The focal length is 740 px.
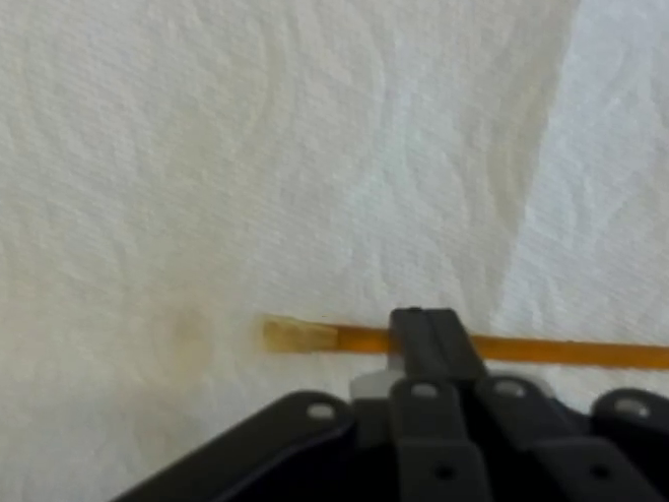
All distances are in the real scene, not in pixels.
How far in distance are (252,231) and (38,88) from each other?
0.178 feet

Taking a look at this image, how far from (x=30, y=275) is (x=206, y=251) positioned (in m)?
0.040

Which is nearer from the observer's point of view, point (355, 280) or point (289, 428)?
point (289, 428)

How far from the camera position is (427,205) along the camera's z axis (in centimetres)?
17.0

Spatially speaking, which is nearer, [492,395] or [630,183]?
[492,395]

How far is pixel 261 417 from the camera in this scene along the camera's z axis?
0.119 meters

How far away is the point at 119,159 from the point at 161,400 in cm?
5.8

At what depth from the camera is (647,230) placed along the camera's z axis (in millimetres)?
177

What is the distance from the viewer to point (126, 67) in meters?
0.154

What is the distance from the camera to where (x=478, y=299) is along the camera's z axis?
0.178 metres

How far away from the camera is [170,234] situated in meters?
0.165

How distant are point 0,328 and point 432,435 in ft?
0.352

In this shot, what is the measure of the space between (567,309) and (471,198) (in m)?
0.037

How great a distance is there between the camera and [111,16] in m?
0.151

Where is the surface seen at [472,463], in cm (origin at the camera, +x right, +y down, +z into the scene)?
(1.8, 2.9, 10.1)

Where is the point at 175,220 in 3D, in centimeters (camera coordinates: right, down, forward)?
(-3.6, -0.7, 16.5)

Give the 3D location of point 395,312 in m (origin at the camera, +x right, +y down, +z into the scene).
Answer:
(0.013, 0.014, 0.166)

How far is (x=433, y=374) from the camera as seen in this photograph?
0.136 metres

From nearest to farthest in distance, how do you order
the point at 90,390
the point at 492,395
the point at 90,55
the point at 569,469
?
the point at 569,469 < the point at 492,395 < the point at 90,55 < the point at 90,390

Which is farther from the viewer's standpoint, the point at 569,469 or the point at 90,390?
the point at 90,390

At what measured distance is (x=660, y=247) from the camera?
0.179m

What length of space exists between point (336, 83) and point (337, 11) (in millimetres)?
15

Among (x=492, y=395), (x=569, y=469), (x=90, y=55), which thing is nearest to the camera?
(x=569, y=469)
